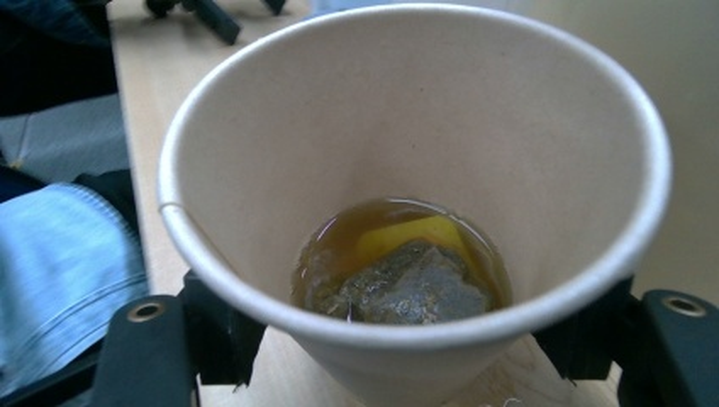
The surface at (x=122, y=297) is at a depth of 21.0 centimetres.
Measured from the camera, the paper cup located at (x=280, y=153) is 9.7 centimetres away.
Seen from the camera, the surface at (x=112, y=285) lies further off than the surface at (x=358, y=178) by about 8.3 centimetres.
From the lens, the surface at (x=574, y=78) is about 7.5 centimetres away.
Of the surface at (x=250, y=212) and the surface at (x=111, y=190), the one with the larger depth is the surface at (x=111, y=190).
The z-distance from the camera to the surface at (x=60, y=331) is 18.6 centimetres.
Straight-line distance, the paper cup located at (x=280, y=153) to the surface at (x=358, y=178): 4.0 centimetres.
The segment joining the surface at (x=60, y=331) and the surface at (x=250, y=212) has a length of 16.9 centimetres.
